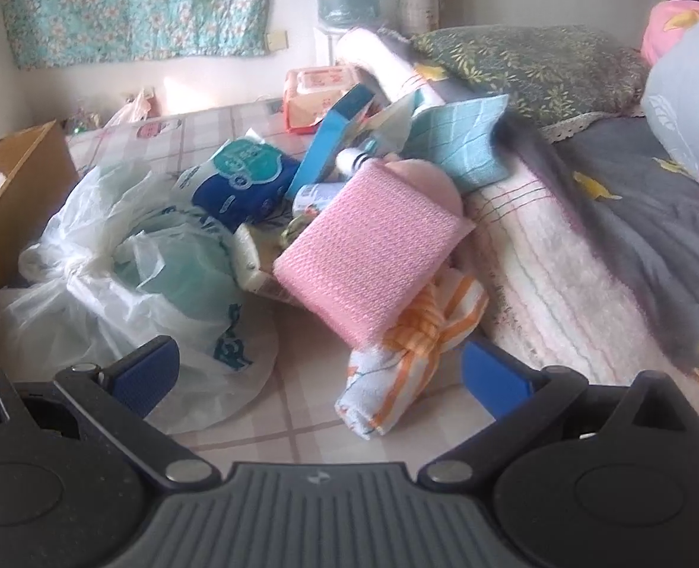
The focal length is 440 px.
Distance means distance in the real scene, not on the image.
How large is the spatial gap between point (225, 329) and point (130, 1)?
190.8 cm

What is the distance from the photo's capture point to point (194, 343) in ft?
0.858

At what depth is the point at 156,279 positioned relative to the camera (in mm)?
251

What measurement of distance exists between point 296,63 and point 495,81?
1615mm

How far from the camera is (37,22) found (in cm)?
136.3

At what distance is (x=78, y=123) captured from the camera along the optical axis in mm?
1623

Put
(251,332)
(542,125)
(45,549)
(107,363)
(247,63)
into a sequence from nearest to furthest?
(45,549) < (107,363) < (251,332) < (542,125) < (247,63)

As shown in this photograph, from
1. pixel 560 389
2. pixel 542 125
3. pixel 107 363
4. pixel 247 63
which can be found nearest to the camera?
pixel 560 389

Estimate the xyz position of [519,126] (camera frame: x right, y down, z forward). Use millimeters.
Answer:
(171, -152, 399)

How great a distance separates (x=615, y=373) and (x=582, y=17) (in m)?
2.489

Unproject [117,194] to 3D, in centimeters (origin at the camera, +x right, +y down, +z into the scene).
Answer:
(-17.2, -6.4, 29.6)

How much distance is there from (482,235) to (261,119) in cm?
42.8

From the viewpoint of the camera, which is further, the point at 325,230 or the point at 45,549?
the point at 325,230

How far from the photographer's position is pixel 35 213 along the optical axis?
348 mm

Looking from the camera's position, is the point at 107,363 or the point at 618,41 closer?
the point at 107,363

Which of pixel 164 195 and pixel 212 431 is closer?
pixel 212 431

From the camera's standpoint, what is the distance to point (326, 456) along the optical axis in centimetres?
26.0

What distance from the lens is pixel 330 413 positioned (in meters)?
0.283

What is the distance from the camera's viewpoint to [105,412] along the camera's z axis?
7.0 centimetres

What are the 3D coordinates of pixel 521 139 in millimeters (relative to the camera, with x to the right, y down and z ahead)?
(165, -133, 384)

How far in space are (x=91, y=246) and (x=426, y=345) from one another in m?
0.223

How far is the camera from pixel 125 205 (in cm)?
28.4

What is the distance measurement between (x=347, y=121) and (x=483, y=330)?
201mm
